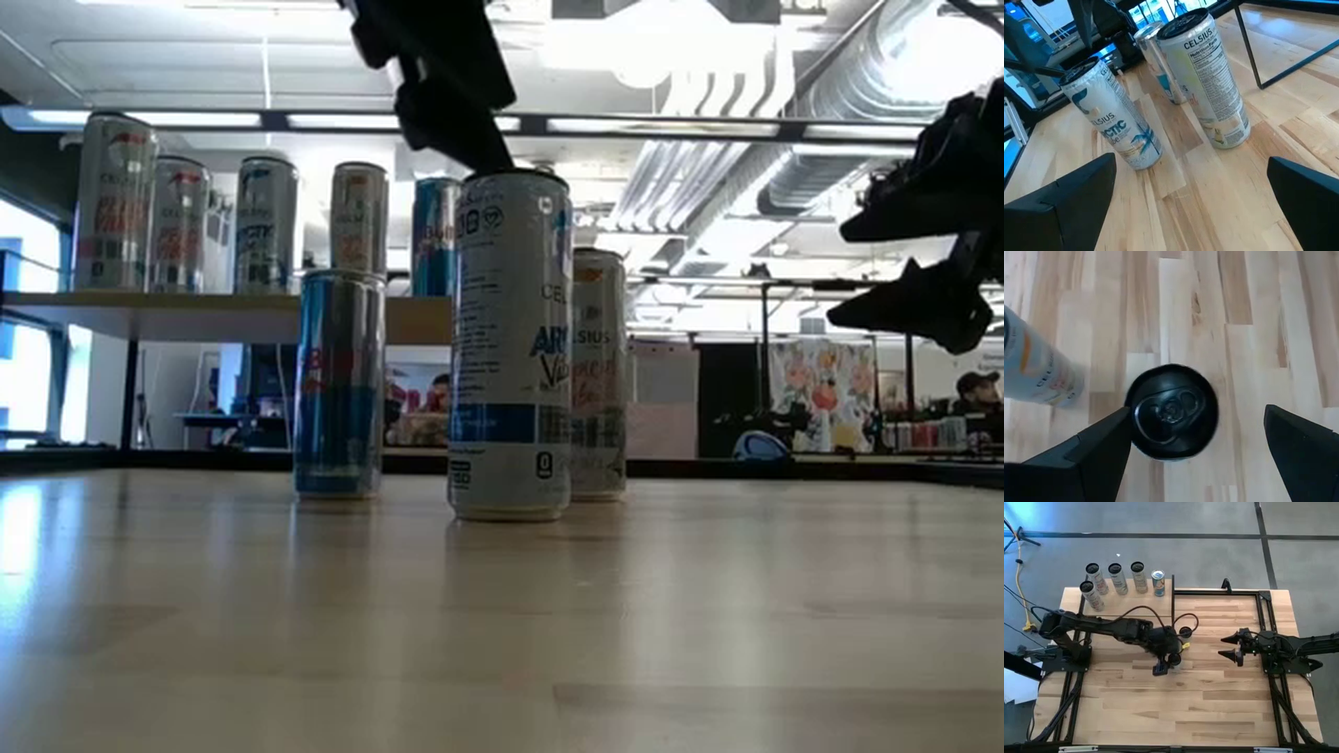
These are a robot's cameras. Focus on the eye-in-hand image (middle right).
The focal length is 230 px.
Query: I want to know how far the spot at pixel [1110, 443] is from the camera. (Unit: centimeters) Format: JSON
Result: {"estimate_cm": 7.9}
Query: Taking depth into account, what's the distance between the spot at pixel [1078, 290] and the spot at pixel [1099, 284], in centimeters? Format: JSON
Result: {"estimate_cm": 2.9}
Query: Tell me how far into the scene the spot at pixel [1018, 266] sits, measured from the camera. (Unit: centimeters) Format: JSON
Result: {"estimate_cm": 30.4}
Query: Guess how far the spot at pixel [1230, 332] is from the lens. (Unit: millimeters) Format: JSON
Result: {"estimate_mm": 316}
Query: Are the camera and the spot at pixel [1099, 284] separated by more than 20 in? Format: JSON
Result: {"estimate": false}
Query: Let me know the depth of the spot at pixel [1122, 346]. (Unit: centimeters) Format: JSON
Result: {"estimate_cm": 29.6}
